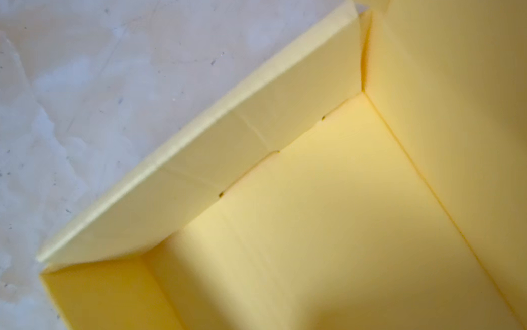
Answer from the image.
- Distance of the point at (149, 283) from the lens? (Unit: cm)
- 12.5 cm, roughly.
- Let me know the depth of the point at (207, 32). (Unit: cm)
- 13.8 cm from the camera.
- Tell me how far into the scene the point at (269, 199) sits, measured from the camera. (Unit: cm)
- Maybe 12.3 cm.
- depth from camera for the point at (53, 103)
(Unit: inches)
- Looks like 5.9 in.
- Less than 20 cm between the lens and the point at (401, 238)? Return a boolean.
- True
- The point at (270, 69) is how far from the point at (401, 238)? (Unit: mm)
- I get 68 mm.
